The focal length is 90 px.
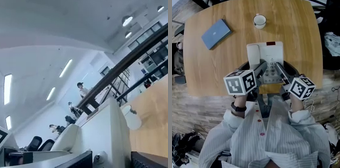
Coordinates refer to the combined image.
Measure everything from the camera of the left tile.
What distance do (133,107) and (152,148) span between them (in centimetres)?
32.1

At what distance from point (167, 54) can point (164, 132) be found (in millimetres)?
6973

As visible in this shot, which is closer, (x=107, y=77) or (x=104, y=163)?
(x=104, y=163)

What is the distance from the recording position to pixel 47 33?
1.54 meters

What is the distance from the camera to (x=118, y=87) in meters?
2.27

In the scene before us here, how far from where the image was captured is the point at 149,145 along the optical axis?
0.19 metres

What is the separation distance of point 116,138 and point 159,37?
2.570ft

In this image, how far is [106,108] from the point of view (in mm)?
128

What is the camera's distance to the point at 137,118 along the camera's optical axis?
0.29 meters

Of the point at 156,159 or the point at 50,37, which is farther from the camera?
the point at 50,37

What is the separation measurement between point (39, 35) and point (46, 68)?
11.479 ft

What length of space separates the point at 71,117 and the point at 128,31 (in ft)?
21.31

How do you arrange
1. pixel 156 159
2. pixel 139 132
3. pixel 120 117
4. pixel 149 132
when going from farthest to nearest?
pixel 139 132 > pixel 149 132 > pixel 120 117 > pixel 156 159

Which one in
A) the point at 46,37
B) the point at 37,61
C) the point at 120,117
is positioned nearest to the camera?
the point at 120,117

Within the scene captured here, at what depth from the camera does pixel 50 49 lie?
4.00 m

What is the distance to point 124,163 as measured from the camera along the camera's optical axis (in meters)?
0.06

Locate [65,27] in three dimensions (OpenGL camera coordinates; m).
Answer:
(-0.480, 1.284, -2.140)

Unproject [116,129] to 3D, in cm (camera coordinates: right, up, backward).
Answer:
(3.6, -5.2, -9.4)

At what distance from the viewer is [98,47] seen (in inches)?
149.07

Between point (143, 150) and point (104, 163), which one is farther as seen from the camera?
point (143, 150)

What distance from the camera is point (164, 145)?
14.5cm

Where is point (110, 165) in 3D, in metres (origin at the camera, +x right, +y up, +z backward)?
(0.021, -0.080, -0.066)
